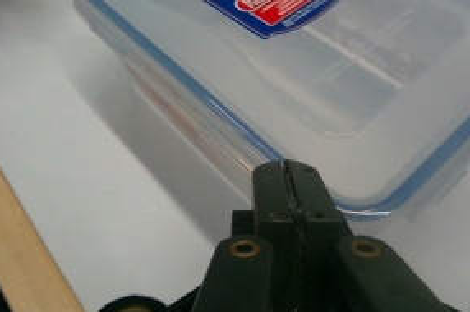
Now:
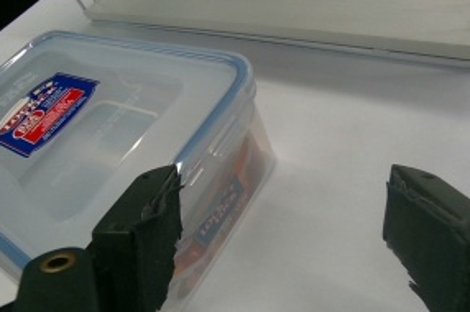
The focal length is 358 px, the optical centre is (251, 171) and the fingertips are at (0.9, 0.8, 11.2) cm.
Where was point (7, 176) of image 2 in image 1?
[236, 53]
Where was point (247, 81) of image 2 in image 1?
out of view
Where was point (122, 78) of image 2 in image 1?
out of view
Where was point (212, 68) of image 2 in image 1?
out of view
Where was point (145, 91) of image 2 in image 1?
[417, 16]
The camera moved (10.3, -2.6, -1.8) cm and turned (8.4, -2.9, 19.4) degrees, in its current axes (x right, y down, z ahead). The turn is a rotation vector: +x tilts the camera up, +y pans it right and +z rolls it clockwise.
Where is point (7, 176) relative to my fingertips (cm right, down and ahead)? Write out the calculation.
In image 1: (236, 53)
Lens distortion: small
Corrected for the turn = (236, 53) rotated by (-8.4, 2.9, -19.4) degrees = (226, 116)
Shift in x = 226 − 7 = 219 px
Pixels from centre = 226 − 251 = -25 px
Depth = (focal length × move right − pixels from centre × move ahead) / shift = (358 × 10.3 − (-25) × (-1.8)) / 219 = (3687.4 − 45) / 219 = 3642.4 / 219 = 16.6 cm
Right of the camera = (x − centre x) × depth / focal length = (7 − 251) × 16.6 / 358 = -11.3 cm
Down from the camera = (y − centre y) × depth / focal length = (176 − 171) × 16.6 / 358 = 0.2 cm
From the fingertips = (right, down, depth) − fingertips = (-11.3, 0.2, 16.6) − (0.9, 0.8, 11.2) = (-12.2, -0.6, 5.4) cm
Would closing now pinch that exact spot? no
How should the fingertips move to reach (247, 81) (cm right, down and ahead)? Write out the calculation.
In image 1: out of view, so can't triangulate
Estimated depth ≈ 15.7 cm
Right of the camera = (x − centre x) × depth / focal length = (247 − 251) × 15.7 / 358 = -0.2 cm
Down from the camera = (y − centre y) × depth / focal length = (81 − 171) × 15.7 / 358 = -3.9 cm
From the fingertips = (right, down, depth) − fingertips = (-0.2, -3.9, 15.7) − (0.9, 0.8, 11.2) = (-1.1, -4.7, 4.5) cm
Would closing now pinch that exact spot? no
